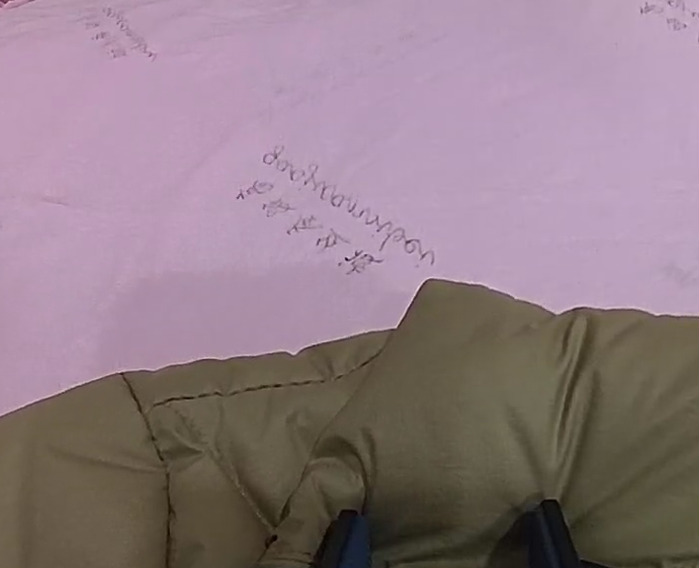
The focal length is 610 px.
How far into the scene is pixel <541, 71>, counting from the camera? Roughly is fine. Roughly 260 mm.
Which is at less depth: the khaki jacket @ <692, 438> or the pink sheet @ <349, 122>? Should be the khaki jacket.
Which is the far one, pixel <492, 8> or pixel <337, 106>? My answer is pixel <492, 8>.
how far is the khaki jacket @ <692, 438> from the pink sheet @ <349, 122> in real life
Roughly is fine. Roughly 199 mm in a straight line.
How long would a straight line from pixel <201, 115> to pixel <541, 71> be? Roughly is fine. Roughly 158 mm.
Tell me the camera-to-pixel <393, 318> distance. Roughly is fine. 176 mm.
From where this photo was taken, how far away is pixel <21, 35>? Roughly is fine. Approximately 344 mm.
